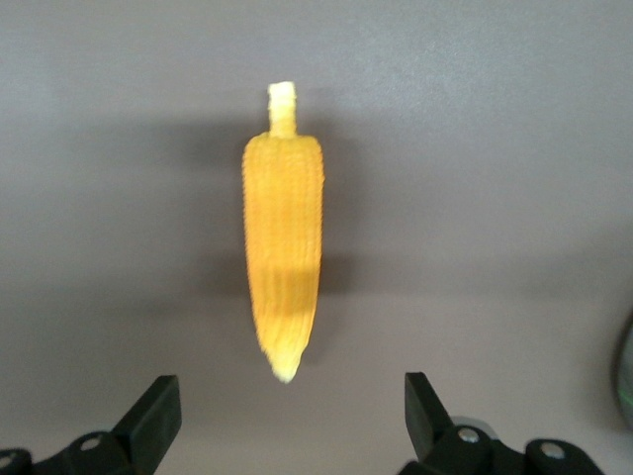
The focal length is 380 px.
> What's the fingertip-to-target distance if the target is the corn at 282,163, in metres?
0.11
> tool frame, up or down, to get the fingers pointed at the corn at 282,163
up
